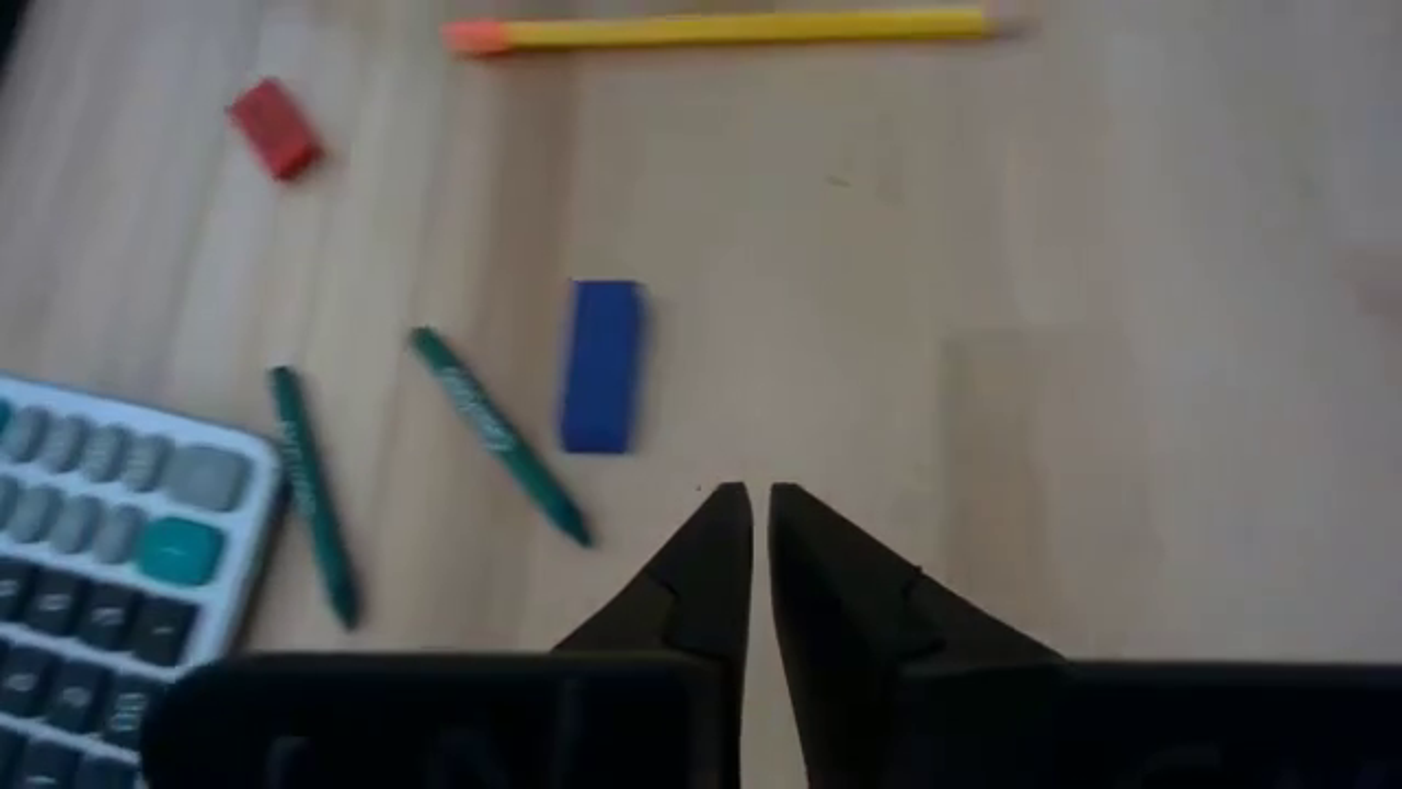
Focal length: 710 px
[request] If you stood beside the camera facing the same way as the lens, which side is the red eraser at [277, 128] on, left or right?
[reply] Left
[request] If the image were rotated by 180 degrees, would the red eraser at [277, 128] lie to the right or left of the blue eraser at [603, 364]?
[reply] Right
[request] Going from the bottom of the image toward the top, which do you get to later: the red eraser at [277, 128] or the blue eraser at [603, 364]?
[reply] The red eraser
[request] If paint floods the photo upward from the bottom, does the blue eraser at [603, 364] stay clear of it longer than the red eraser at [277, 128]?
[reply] No
